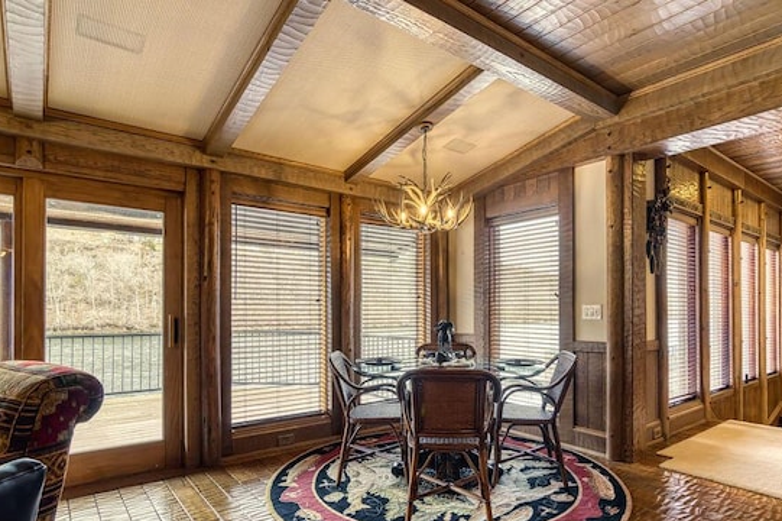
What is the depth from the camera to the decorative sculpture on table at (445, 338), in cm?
356.6
